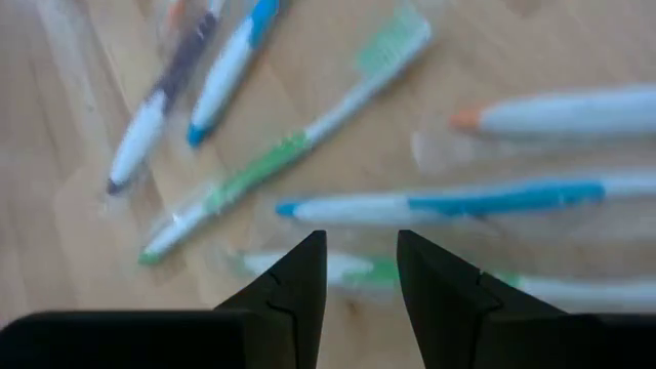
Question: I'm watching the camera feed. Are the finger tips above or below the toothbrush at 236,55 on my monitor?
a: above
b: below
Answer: b

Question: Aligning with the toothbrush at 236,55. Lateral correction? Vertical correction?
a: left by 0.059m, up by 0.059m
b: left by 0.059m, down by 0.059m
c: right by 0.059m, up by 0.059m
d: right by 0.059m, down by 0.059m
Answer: a

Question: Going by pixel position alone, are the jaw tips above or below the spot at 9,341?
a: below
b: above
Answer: b

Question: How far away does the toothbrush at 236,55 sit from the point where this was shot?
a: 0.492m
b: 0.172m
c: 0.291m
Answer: b

